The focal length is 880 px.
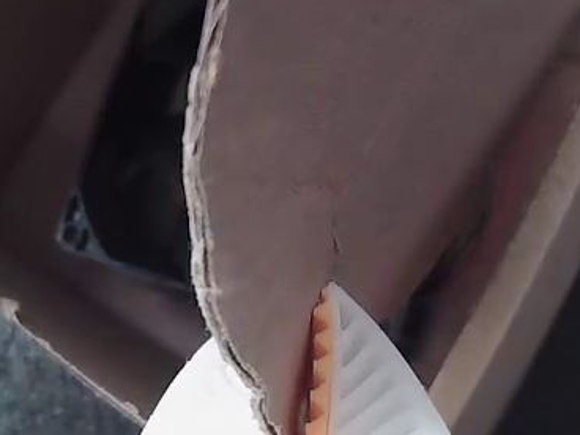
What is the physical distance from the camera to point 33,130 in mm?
262

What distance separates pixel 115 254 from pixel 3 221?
0.052 m

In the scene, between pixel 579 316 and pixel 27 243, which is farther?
pixel 27 243

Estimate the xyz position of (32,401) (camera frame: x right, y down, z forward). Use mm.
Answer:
(-75, 55, 240)

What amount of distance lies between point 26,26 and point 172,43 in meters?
0.045

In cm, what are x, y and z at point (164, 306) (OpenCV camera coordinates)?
(-3.5, 2.5, 23.8)

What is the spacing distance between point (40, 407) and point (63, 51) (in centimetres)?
10.9

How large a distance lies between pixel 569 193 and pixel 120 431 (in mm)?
141

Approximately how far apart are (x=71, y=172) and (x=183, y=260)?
2.12 inches

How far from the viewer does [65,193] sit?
0.256 m

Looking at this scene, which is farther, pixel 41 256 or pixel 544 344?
pixel 41 256

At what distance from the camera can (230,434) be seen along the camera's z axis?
118 millimetres

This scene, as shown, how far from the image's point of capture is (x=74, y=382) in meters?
0.239

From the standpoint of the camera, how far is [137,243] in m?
0.232

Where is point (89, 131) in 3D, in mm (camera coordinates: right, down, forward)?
(-61, -26, 259)

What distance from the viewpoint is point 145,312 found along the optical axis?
0.783 feet

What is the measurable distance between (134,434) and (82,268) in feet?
0.170

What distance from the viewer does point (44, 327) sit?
17.6 cm

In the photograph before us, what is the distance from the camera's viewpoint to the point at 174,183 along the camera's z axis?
23.7 cm

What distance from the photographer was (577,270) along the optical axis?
0.202 m
